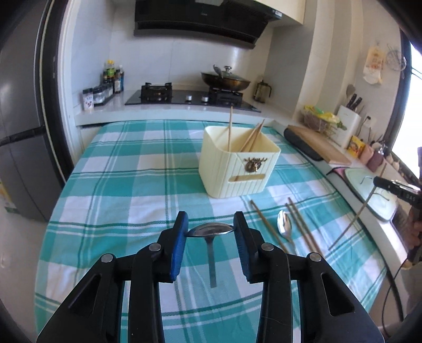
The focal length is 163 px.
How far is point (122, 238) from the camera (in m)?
0.247
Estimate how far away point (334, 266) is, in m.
0.243
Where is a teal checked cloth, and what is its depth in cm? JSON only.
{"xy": [126, 190], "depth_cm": 34.1}
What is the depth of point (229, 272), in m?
0.237
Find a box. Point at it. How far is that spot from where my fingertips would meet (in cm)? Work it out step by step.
Where the fingertips would meet: pixel (209, 216), depth ≈ 13.1 cm
Box: pixel (237, 165), depth ≈ 31.9 cm
Ahead = object depth - fingertip depth = 31.9 - 13.1 = 18.8 cm
Right of the fingertips ≈ 5.5 cm
Down from the fingertips ≈ -5.3 cm
Distance = sqrt(ahead^2 + right^2 + down^2) = sqrt(18.8^2 + 5.5^2 + (-5.3)^2) = 20.3 cm
